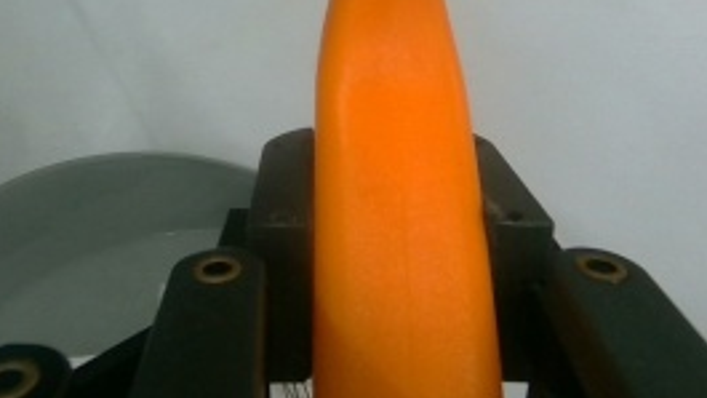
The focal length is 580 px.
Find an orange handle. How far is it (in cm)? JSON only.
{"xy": [406, 353], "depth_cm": 6.9}
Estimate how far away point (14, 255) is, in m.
0.229
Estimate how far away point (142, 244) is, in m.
0.233
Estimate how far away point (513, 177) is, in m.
0.089
